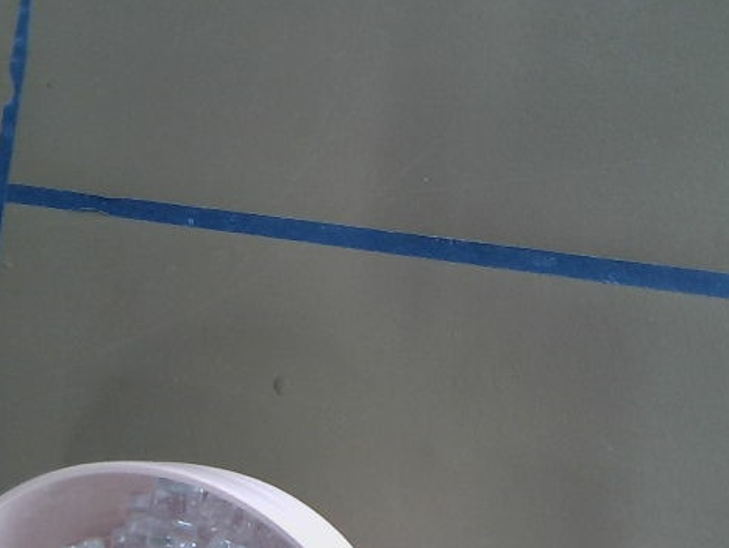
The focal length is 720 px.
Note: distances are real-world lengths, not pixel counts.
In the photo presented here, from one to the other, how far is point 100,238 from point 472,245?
0.188 m

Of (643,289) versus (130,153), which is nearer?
(643,289)

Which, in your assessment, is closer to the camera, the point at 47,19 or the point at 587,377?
the point at 587,377

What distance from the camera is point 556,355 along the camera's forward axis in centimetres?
30.3

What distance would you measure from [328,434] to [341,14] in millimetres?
195

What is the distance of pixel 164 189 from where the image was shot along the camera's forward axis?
361mm

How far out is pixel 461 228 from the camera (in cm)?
31.8

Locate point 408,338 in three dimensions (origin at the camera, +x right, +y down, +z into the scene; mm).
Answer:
(20, 29, 322)

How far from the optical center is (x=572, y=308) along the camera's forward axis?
0.993ft

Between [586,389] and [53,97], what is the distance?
301 millimetres

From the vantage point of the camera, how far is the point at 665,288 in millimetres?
292

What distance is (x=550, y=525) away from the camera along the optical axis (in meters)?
0.301

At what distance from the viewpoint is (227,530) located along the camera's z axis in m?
0.293

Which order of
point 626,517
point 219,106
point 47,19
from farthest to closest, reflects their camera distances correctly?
point 47,19 > point 219,106 > point 626,517

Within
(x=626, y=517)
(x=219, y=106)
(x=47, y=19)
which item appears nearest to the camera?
(x=626, y=517)

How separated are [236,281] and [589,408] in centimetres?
17.1

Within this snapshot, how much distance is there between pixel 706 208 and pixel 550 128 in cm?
7.2

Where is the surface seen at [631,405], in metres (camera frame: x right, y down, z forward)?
(0.111, 0.054, 0.294)

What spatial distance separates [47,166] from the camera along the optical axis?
38.1cm

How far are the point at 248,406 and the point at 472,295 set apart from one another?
118mm

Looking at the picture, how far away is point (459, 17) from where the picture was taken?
323 mm

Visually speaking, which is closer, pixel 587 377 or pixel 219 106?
pixel 587 377

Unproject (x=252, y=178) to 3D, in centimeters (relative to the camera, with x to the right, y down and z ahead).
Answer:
(-5.3, -4.5, 34.8)
